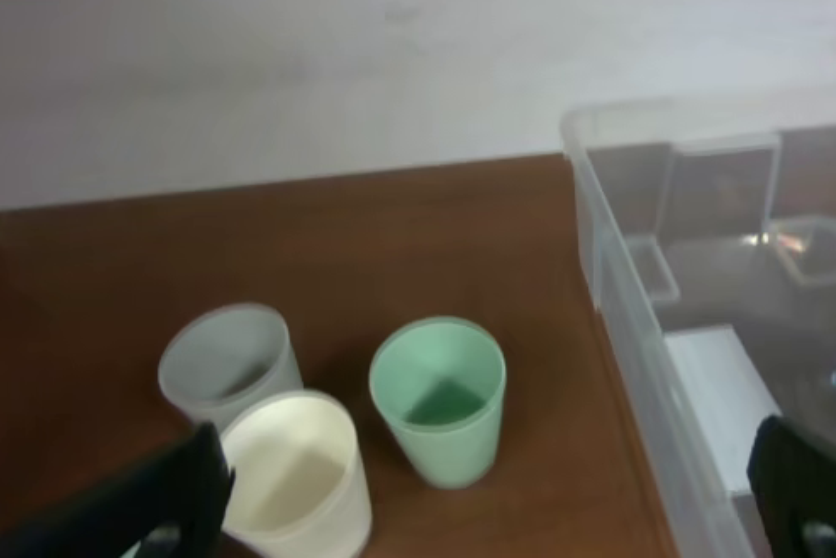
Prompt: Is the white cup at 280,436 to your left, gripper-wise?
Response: yes

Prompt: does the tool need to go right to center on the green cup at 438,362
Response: no

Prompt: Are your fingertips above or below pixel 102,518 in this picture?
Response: above

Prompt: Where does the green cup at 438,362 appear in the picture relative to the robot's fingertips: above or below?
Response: above

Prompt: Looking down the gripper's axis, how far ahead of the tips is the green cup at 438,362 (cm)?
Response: 21.9

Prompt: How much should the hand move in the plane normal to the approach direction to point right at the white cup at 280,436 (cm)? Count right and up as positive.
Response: -12.2, -16.0

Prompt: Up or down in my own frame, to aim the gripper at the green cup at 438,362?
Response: down

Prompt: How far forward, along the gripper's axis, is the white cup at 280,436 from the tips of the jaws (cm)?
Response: 16.5

